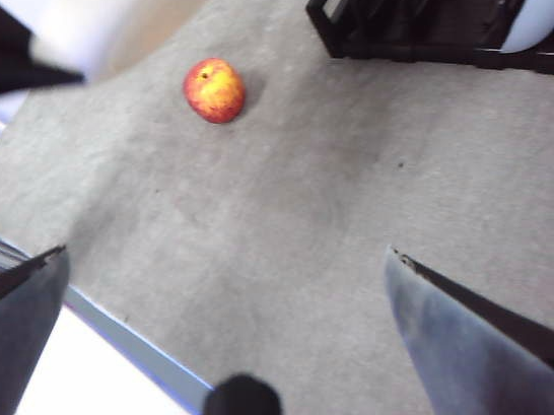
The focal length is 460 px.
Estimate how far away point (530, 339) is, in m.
0.086
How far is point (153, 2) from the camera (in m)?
0.223
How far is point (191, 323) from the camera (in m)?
0.456
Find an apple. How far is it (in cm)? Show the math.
Position in the image: (214, 89)
Edges: (192, 68), (237, 113)
Size in the image = √((237 - 192)² + (113 - 68)²) = 64 px
Real size ≈ 7.7 cm
Distance = focal length × real size / size in the image = 460 × 7.7 / 64 = 55.3 cm
